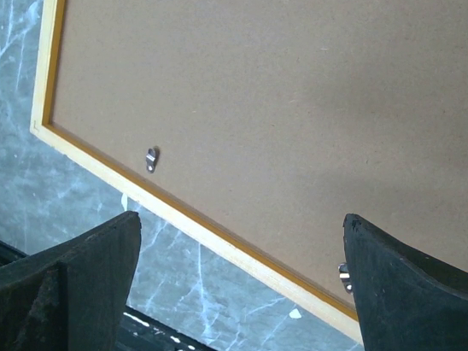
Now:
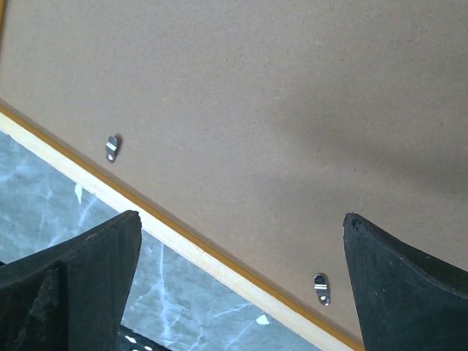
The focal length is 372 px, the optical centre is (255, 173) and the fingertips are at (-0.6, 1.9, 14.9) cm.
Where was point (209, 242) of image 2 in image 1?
[240, 239]
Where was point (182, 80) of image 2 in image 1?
[208, 94]
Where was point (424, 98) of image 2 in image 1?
[425, 89]
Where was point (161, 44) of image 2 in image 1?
[189, 64]
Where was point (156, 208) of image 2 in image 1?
[192, 211]
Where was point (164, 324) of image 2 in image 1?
[204, 322]
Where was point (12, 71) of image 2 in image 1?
[66, 99]
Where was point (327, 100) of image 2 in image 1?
[336, 99]
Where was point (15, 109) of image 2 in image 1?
[70, 132]
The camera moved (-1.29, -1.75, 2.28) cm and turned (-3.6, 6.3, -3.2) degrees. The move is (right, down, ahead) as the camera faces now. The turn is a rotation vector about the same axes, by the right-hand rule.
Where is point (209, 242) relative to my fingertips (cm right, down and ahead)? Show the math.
In image 1: (240, 239)
Lens distortion: small
Corrected for the turn = (240, 239) rotated by (3.6, -6.3, 3.2) degrees = (196, 214)
Shift in y = 214 - 242 = -28 px
Pixels from centre = 214 - 173 = 41 px
Depth = (focal length * move down - pixels from centre * move ahead) / shift = (372 * (-1.75) - 41 * 2.28) / (-28) = (-651 - 93.48) / (-28) = -744.48 / (-28) = 26.6 cm
Right of the camera = (x - centre x) * depth / focal length = (209 - 255) * 26.6 / 372 = -3.3 cm
Down from the camera = (y - centre y) * depth / focal length = (242 - 173) * 26.6 / 372 = 4.9 cm
From the fingertips = (right, down, depth) - fingertips = (-3.3, 4.9, 26.6) - (-0.6, 1.9, 14.9) = (-2.7, 3.0, 11.7) cm
If I closed now, would that point be between the fingertips? no
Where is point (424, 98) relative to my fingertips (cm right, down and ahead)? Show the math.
In image 1: (425, 89)
Lens distortion: small
Corrected for the turn = (425, 89) rotated by (3.6, -6.3, 3.2) degrees = (385, 77)
Shift in x = 385 - 424 = -39 px
Pixels from centre = 385 - 255 = 130 px
Depth = (focal length * move right - pixels from centre * move ahead) / shift = (372 * (-1.29) - 130 * 2.28) / (-39) = (-479.88 - 296.4) / (-39) = -776.28 / (-39) = 19.9 cm
Right of the camera = (x - centre x) * depth / focal length = (424 - 255) * 19.9 / 372 = 9.0 cm
Down from the camera = (y - centre y) * depth / focal length = (98 - 173) * 19.9 / 372 = -4.0 cm
From the fingertips = (right, down, depth) - fingertips = (9.0, -4.0, 19.9) - (-0.6, 1.9, 14.9) = (9.6, -5.9, 5.0) cm
If I closed now, would that point be between the fingertips? no
